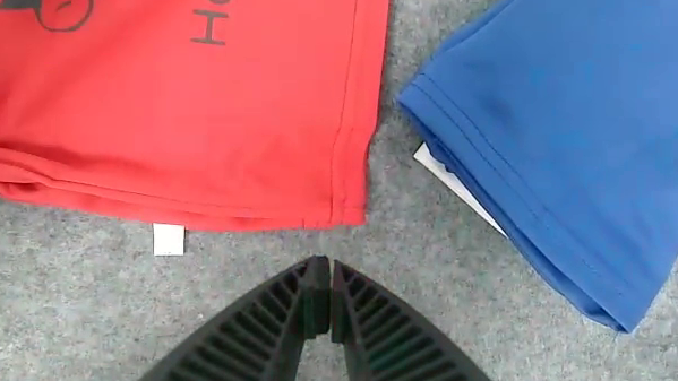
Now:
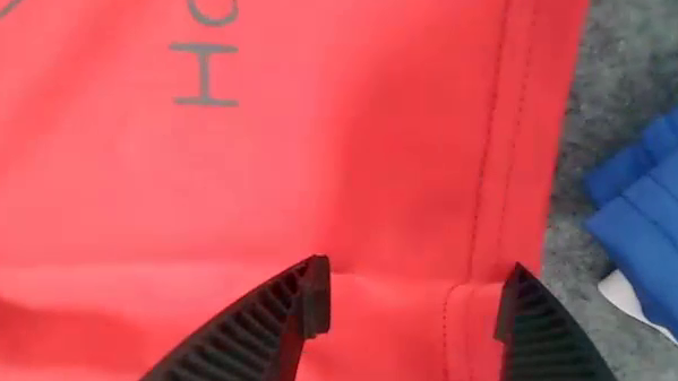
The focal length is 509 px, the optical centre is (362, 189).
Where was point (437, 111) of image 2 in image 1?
[328, 52]
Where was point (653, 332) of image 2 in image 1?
[447, 190]
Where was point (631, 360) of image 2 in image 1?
[437, 207]
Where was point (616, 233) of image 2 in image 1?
[409, 101]
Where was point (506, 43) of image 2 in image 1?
[360, 22]
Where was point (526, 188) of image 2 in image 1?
[372, 92]
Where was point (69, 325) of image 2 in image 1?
[109, 164]
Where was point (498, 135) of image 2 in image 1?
[358, 65]
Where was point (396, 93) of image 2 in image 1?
[309, 41]
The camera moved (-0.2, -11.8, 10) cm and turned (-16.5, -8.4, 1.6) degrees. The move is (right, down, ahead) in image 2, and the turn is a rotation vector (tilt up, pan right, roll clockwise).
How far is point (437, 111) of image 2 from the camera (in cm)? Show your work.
Match in image 1: (328, 52)
Lens distortion: small
With the camera's turn undone = (328, 52) rotated by (16.5, 8.4, -1.6) degrees = (397, -124)
Parallax in y = -124 - 111 = -235 px
Pixels from centre = -124 - 189 = -313 px
Depth = (focal length * move down - pixels from centre * move ahead) / parallax = (509 * (-11.8) - (-313) * 10) / (-235) = (-6006.2 - (-3130)) / (-235) = -2876.2 / (-235) = 12.2 cm
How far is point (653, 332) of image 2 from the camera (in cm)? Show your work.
Match in image 1: (447, 190)
Lens distortion: small
With the camera's turn undone = (447, 190) rotated by (16.5, 8.4, -1.6) degrees = (530, 32)
Parallax in y = 32 - 332 = -300 px
Pixels from centre = 32 - 189 = -157 px
Depth = (focal length * move down - pixels from centre * move ahead) / parallax = (509 * (-11.8) - (-157) * 10) / (-300) = (-6006.2 - (-1570)) / (-300) = -4436.2 / (-300) = 14.8 cm
